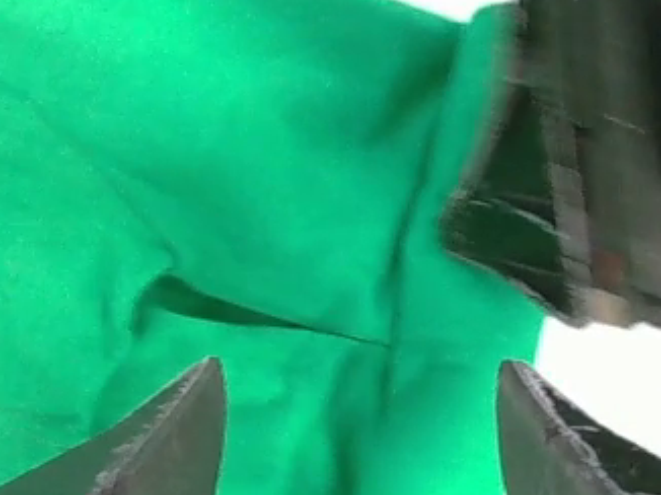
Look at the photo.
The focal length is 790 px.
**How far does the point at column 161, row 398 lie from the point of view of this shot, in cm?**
12.7 centimeters

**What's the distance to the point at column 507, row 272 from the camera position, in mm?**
232 millimeters

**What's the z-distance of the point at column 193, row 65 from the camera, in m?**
0.269 meters

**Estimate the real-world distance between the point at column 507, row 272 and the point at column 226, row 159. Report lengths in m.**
0.100 meters

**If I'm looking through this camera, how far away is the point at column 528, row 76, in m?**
0.185 meters

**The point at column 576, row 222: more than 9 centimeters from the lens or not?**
yes

